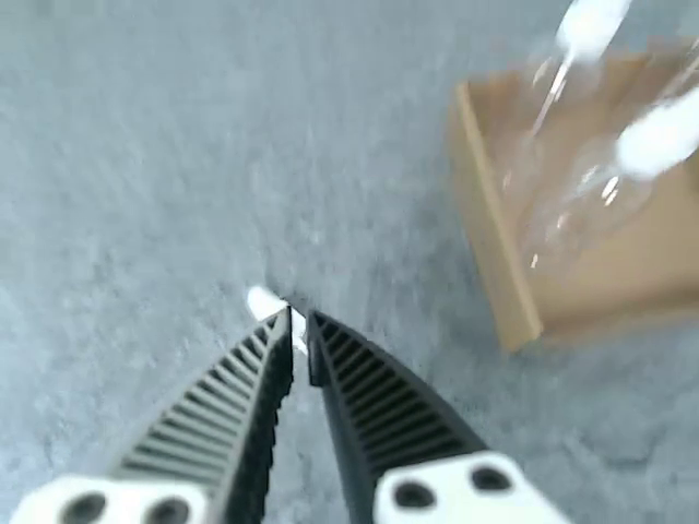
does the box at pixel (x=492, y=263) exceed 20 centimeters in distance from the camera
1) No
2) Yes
2
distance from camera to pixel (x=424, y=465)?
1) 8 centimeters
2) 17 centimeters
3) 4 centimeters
1
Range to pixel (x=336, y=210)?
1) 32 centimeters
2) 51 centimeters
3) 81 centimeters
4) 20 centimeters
1
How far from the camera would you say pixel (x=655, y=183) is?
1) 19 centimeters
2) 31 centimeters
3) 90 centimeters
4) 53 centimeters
2
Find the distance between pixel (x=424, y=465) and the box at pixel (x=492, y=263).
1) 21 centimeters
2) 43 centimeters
1
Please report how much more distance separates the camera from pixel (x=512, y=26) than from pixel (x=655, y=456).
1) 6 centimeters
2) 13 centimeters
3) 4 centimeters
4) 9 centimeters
4
